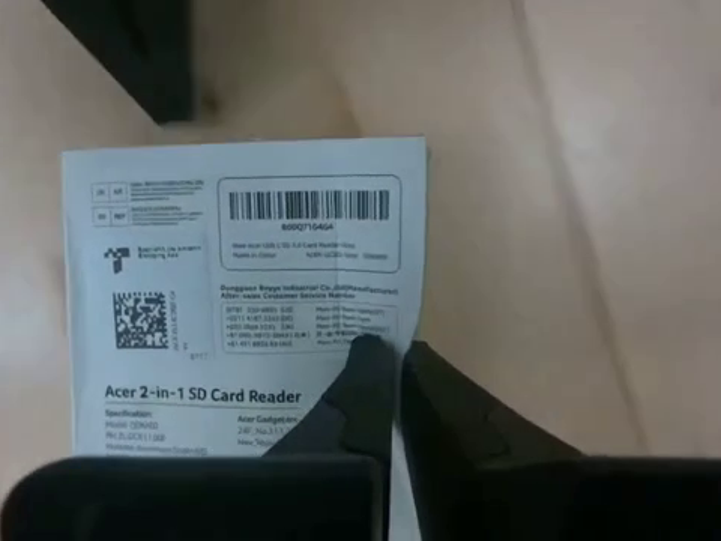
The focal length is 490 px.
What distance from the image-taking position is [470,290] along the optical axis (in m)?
0.102

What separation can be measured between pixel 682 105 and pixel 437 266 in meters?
0.057

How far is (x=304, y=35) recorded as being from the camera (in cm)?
10.2

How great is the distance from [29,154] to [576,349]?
0.129 meters

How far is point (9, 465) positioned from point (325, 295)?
0.292ft

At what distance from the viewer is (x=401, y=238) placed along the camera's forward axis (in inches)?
4.06

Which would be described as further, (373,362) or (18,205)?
(18,205)

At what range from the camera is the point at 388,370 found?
0.088m

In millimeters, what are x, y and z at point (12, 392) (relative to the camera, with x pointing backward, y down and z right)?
(-114, 30, -84)

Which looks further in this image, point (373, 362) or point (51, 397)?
point (51, 397)

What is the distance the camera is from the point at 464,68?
9.9 cm

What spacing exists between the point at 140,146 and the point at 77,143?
15 millimetres

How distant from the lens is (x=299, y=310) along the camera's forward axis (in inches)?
4.21

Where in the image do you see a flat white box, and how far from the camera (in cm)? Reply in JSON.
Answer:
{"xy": [241, 286], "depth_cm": 10.8}

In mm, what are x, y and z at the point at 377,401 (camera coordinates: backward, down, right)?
(-73, 20, 3)

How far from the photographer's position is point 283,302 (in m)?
0.107

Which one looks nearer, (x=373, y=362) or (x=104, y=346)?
(x=373, y=362)

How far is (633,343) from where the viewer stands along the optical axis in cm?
9.9
